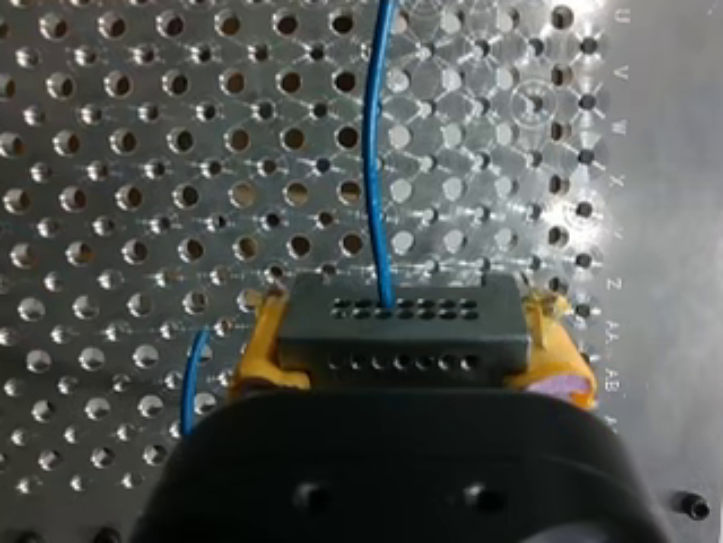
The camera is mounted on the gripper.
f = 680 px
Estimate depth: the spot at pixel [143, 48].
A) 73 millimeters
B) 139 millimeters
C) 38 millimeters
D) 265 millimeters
D

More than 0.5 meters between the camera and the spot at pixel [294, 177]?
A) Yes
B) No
B

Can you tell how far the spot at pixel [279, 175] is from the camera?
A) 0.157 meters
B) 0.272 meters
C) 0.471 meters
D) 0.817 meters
B

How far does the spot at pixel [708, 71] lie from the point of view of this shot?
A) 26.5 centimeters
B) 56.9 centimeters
A

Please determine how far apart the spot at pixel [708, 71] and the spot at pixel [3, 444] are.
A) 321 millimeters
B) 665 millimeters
A

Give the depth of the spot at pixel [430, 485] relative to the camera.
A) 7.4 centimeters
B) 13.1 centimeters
A

